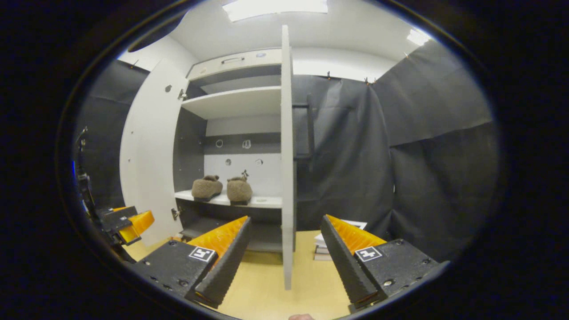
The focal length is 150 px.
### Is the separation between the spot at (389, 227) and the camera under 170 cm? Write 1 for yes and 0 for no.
1

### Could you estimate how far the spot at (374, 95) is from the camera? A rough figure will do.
90 cm

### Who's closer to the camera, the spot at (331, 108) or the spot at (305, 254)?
the spot at (305, 254)

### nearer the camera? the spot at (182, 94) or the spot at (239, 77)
the spot at (182, 94)

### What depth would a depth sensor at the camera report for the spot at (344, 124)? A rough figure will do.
92 cm

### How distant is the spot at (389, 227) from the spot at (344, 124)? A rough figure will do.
103 cm

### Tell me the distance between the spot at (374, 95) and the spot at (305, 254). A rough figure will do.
142 cm

